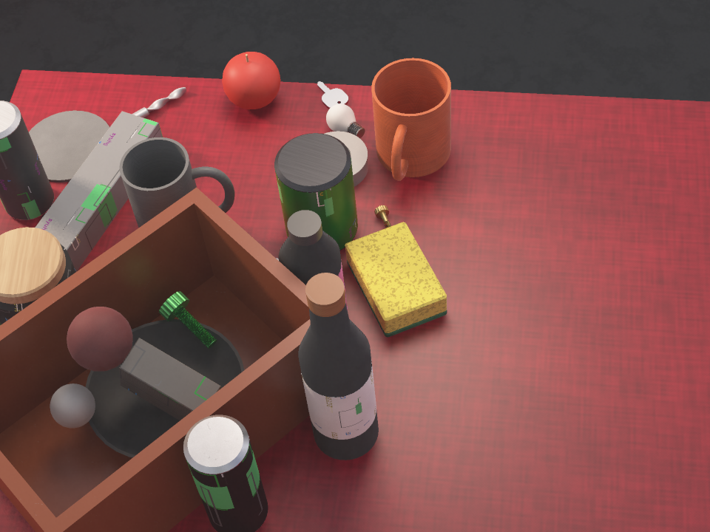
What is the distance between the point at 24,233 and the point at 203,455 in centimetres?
32.2

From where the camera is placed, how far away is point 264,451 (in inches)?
44.82

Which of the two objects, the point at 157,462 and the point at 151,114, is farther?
the point at 151,114

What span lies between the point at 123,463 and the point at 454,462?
0.30m

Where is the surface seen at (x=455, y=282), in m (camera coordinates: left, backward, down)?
(-0.100, -1.234, 0.016)

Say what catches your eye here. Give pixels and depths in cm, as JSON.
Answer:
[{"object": "mug", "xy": [412, 133], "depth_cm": 126.0}, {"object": "bolt", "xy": [180, 312], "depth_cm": 117.8}]

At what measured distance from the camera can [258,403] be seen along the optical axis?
1074 millimetres

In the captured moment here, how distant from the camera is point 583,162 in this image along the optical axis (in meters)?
1.31

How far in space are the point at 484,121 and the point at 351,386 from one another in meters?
0.44

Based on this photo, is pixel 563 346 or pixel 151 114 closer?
pixel 563 346

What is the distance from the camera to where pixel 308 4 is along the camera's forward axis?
9.013 ft

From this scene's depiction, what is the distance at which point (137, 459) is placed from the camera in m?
1.01

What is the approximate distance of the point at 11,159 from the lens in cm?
123.6

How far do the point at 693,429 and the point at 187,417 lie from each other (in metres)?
0.45

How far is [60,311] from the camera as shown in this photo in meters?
1.12

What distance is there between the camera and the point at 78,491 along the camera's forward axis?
3.691 ft

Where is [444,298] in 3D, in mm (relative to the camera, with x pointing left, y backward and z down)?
(-86, -1189, 31)

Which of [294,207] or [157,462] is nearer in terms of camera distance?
[157,462]
